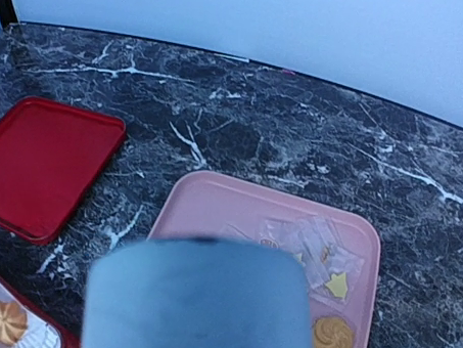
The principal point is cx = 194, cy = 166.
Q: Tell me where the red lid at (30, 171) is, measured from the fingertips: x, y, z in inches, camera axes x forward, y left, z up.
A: [11.5, 7.6, 1.8]
